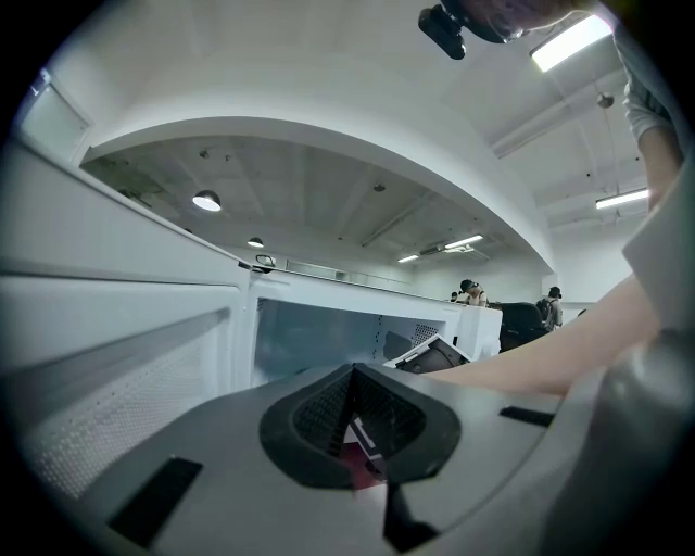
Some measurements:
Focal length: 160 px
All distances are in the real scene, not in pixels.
From pixel x=329, y=267 to pixel x=285, y=230 it is 6 feet.
From pixel x=316, y=147 to pixel x=306, y=161 it is 5 feet.
From pixel x=428, y=281 to pixel x=386, y=185 it is 12 feet.
Pixel x=316, y=147 appears at a camera distance of 4 feet.
In this image, the depth of pixel x=285, y=230 is roughly 14 feet.
